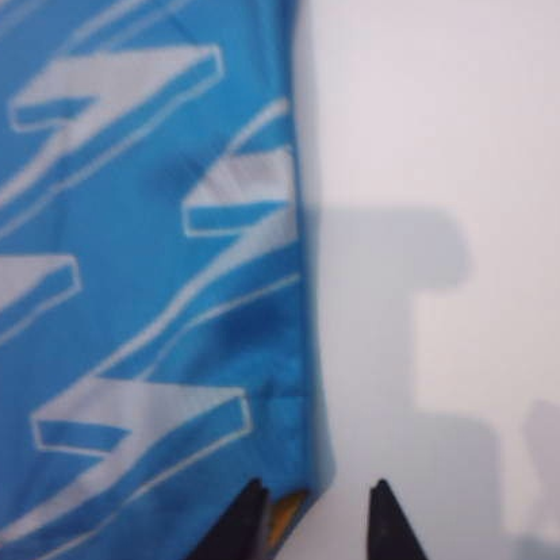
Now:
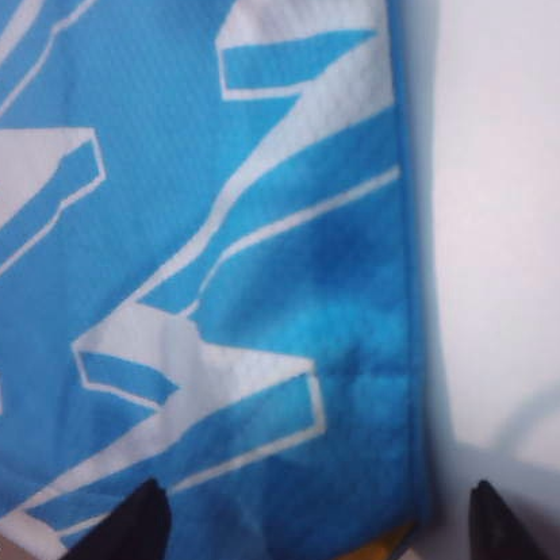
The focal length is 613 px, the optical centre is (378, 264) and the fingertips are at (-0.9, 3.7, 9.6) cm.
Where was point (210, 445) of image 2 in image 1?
[167, 455]
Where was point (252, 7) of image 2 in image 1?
[212, 185]
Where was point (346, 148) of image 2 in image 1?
[271, 262]
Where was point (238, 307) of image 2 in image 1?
[192, 360]
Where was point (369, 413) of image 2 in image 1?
[279, 420]
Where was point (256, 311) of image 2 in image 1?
[206, 361]
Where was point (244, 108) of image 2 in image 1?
[201, 241]
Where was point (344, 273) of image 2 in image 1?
[265, 335]
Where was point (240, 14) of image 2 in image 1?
[203, 189]
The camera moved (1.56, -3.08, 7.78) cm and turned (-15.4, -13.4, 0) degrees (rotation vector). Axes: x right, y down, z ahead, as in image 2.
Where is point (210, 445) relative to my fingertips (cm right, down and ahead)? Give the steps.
Match in image 1: (167, 455)
Lens distortion: small
With the camera's turn undone = (167, 455) rotated by (15.4, 13.4, 0) degrees = (324, 279)
Shift in y = 279 - 445 = -166 px
Pixels from centre = 279 - 264 = 15 px
Depth = (focal length · move down - pixels from centre · move ahead) / shift = (613 · (-3.08) - 15 · 7.78) / (-166) = (-1888.04 - 116.7) / (-166) = -2004.74 / (-166) = 12.1 cm
Right of the camera = (x - centre x) · depth / focal length = (210 - 378) · 12.1 / 613 = -3.3 cm
Down from the camera = (y - centre y) · depth / focal length = (445 - 264) · 12.1 / 613 = 3.6 cm
Offset = (right, down, depth) - fingertips = (-3.3, 3.6, 12.1) - (-0.9, 3.7, 9.6) = (-2.4, -0.1, 2.5) cm
Between the fingers? no
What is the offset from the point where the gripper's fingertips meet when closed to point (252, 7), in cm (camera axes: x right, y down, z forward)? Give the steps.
Match in image 1: (212, 185)
Lens distortion: small
With the camera's turn undone = (212, 185) rotated by (15.4, 13.4, 0) degrees = (354, 13)
Shift in x = 354 - 252 = 102 px
Pixels from centre = 354 - 378 = -24 px
Depth = (focal length · move right - pixels from centre · move ahead) / shift = (613 · 1.56 - (-24) · 7.78) / 102 = (956.28 - (-186.72)) / 102 = 1143 / 102 = 11.2 cm
Right of the camera = (x - centre x) · depth / focal length = (252 - 378) · 11.2 / 613 = -2.3 cm
Down from the camera = (y - centre y) · depth / focal length = (7 - 264) · 11.2 / 613 = -4.7 cm
Offset = (right, down, depth) - fingertips = (-2.3, -4.7, 11.2) - (-0.9, 3.7, 9.6) = (-1.4, -8.4, 1.6) cm
Between the fingers? no
